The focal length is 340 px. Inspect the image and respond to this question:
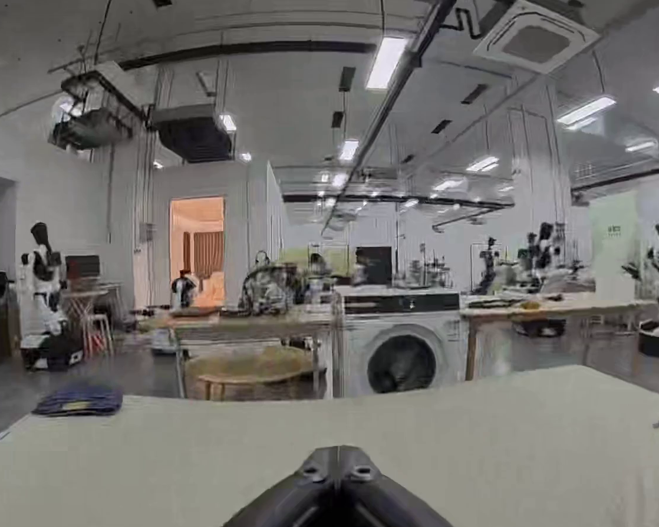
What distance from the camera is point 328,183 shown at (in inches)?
358.73

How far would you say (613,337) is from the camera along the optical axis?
140.00 inches

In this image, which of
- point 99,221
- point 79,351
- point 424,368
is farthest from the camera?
point 99,221

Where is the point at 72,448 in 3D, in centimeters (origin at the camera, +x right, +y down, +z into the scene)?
(-60.9, 41.3, 55.3)

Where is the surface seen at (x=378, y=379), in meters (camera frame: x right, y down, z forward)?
(0.240, 0.562, 1.548)

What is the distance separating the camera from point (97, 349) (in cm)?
355.1

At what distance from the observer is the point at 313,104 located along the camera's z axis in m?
8.116

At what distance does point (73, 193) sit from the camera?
458.0 cm

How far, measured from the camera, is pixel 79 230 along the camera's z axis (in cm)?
472.3

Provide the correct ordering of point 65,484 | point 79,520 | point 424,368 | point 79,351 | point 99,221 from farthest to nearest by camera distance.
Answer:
point 99,221
point 79,351
point 424,368
point 65,484
point 79,520

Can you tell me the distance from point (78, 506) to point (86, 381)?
2.795 m

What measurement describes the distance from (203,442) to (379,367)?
102.2 centimetres

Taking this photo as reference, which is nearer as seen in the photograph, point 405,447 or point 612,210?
point 405,447

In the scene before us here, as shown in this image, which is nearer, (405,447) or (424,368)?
(405,447)

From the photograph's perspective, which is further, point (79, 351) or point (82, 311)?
point (82, 311)

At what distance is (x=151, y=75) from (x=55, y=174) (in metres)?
2.505

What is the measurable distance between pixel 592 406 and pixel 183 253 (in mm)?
6729

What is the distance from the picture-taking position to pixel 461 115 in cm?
837.6

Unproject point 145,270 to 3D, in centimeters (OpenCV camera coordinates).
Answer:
(-346.9, 7.1, 576.8)

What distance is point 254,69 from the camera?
6.413 meters

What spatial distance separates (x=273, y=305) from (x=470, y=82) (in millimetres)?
7559

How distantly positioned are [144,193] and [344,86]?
5.015 m

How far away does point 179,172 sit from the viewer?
6173 millimetres
